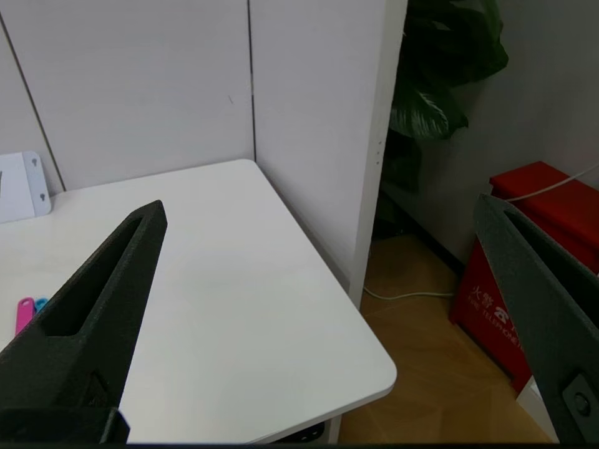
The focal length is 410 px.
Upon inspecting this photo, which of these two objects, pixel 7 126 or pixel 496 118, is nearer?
pixel 7 126

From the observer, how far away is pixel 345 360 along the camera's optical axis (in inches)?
20.13

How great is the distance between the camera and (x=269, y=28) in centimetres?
71.2

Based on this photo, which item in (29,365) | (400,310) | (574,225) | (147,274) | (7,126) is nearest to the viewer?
(29,365)

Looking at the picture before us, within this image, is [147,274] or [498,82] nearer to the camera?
[147,274]

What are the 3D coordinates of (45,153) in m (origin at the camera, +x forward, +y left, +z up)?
(0.738, 0.472, 0.131)

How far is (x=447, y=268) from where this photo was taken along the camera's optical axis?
1.742m

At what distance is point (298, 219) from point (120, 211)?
338mm

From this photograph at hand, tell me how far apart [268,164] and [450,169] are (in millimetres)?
946

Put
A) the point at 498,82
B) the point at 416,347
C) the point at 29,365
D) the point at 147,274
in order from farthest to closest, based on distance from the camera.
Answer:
the point at 416,347, the point at 498,82, the point at 147,274, the point at 29,365

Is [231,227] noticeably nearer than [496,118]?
Yes

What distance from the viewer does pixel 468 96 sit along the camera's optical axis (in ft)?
4.619

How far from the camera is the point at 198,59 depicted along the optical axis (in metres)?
0.767

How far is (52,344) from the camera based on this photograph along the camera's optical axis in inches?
2.92

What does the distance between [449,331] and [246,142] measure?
1.039 metres

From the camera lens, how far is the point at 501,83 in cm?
128.5

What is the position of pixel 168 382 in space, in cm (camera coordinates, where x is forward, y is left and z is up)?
(47.4, 15.6, -18.8)

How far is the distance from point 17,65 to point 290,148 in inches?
18.64

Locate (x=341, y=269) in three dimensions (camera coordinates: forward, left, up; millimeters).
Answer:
(700, -71, -77)

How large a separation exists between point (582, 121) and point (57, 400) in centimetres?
134.1

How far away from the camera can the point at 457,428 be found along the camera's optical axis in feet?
3.891

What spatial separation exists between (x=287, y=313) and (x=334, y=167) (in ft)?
0.763

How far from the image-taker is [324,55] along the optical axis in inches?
22.79
